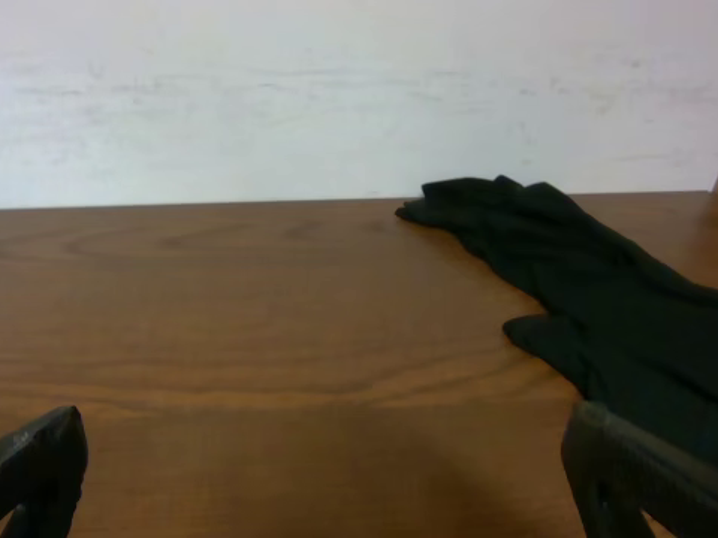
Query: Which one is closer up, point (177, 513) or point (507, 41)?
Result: Point (177, 513)
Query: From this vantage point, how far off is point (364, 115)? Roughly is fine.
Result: 57 cm
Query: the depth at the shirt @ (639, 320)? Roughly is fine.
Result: 40 cm
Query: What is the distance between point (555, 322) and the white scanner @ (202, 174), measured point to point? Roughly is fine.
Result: Not in frame
